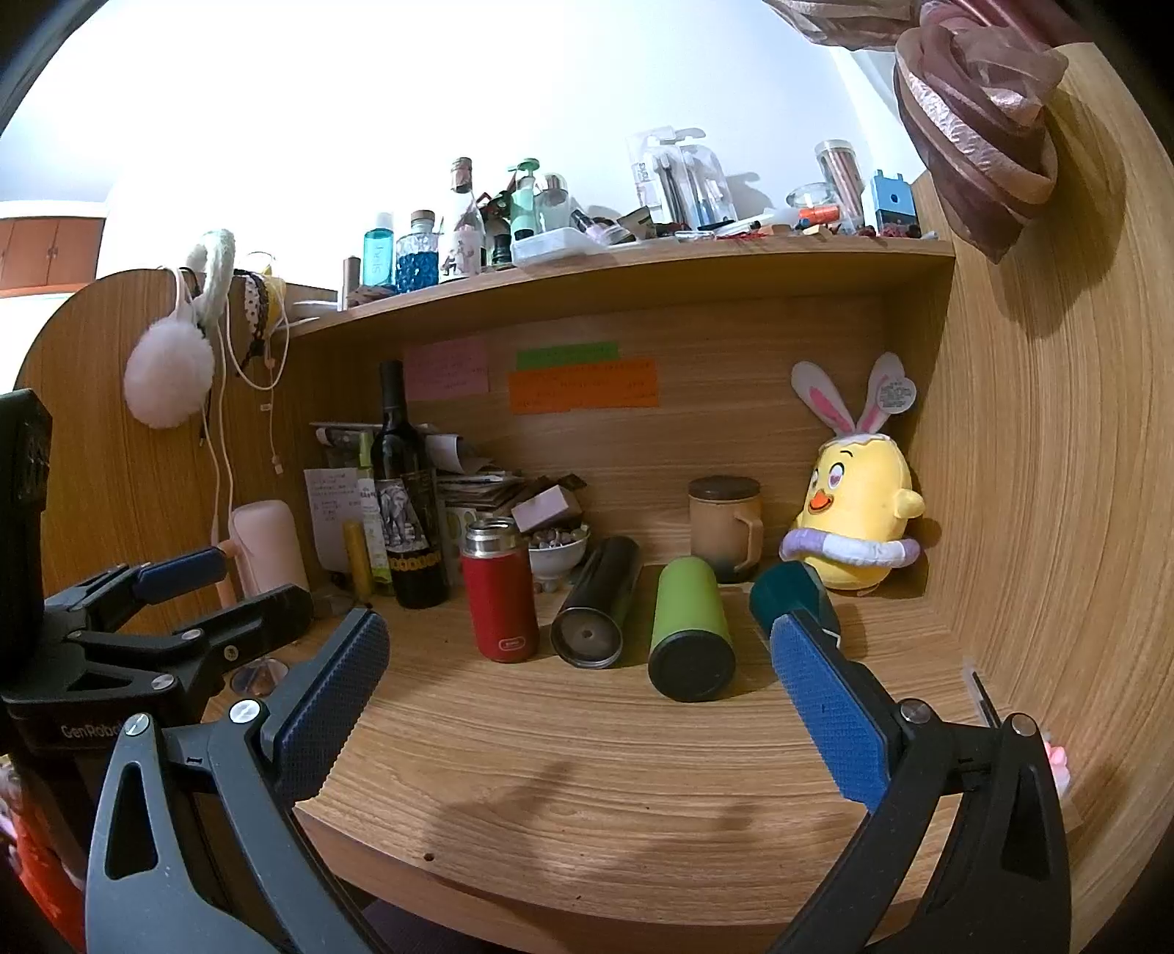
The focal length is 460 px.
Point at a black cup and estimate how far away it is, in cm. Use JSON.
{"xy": [599, 602], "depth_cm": 38.4}
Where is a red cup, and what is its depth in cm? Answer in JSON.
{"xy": [500, 587], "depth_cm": 37.7}
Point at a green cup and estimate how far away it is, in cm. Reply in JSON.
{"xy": [689, 627], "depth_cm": 31.0}
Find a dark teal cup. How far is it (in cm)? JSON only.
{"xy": [788, 587], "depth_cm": 35.7}
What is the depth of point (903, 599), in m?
0.398
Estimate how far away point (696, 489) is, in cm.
52.0
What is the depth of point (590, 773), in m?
0.252
